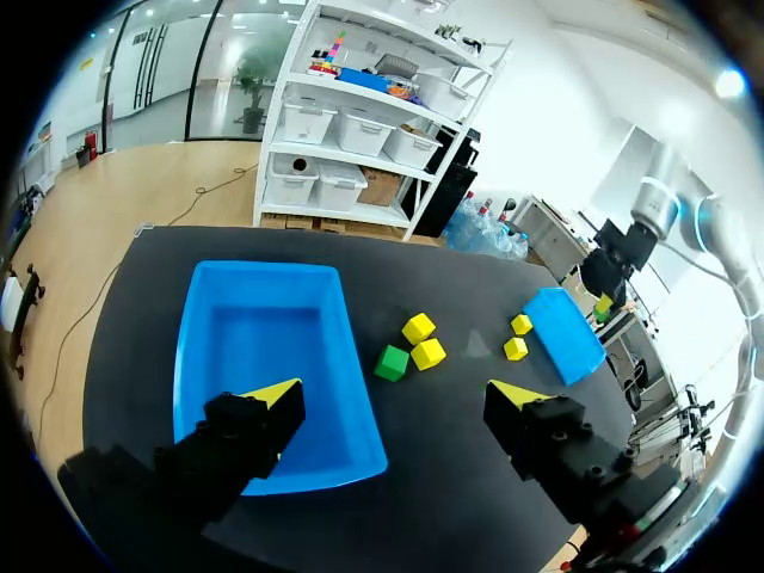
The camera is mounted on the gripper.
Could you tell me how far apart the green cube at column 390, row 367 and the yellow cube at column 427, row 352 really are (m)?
Around 0.059 m.
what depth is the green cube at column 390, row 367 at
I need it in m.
Estimated at 0.285 m.
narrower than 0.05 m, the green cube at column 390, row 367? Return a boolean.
True
